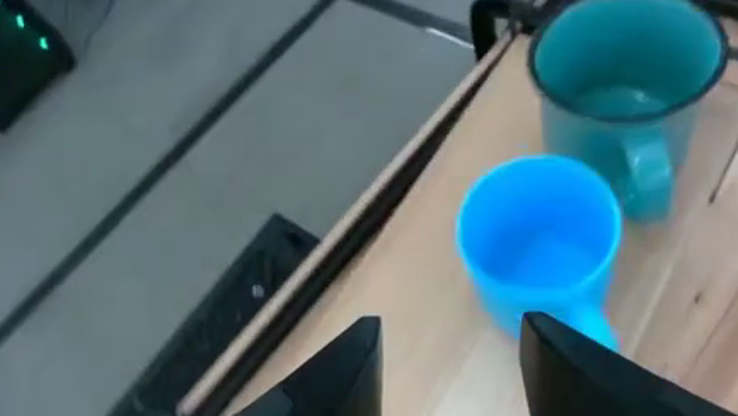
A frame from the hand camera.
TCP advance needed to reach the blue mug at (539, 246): 27 cm
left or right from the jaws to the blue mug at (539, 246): right
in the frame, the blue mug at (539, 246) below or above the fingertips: above
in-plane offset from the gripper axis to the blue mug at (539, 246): right 9 cm / down 8 cm
